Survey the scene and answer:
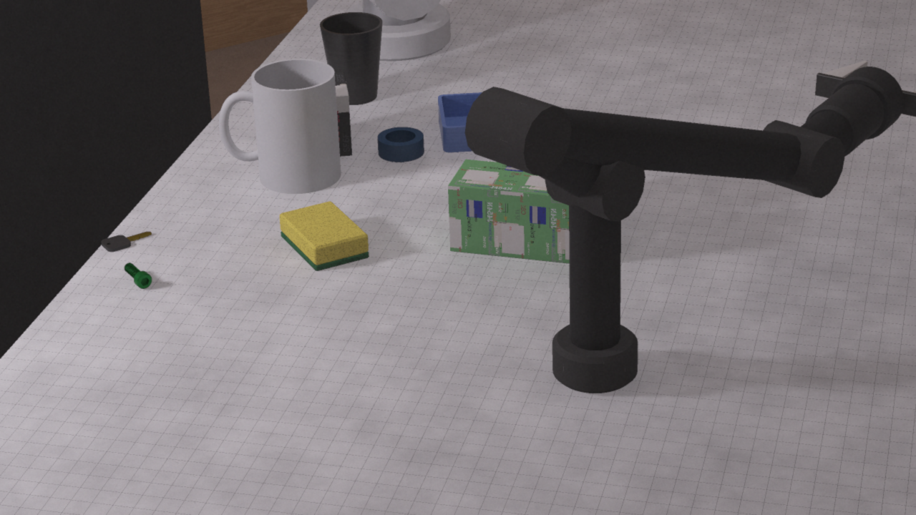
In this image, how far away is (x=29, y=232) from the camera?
2461 millimetres

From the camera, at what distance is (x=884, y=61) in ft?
7.562

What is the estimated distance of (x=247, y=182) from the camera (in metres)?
2.070

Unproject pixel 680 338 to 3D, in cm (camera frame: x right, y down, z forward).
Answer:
(19.5, 7.1, 175.8)

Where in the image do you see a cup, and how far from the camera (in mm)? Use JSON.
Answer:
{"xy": [354, 51], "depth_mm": 2203}

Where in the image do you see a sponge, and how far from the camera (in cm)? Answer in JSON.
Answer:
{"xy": [324, 235], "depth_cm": 190.0}

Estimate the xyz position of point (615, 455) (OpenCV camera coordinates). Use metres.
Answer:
(0.126, 0.158, 1.596)

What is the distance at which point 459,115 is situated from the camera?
2196 millimetres

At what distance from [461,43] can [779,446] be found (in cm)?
92.7

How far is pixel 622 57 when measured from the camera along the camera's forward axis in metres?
2.341

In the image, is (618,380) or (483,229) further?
(483,229)

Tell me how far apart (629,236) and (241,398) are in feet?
1.465

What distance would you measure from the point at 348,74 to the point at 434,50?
0.178 meters

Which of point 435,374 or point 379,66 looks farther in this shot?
point 379,66

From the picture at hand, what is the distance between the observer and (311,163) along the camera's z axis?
2030 millimetres

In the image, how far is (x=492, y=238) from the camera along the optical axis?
74.76 inches

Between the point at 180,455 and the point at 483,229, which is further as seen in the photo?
the point at 483,229

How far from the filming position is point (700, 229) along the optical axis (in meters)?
1.944

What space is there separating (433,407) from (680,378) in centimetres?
21.3
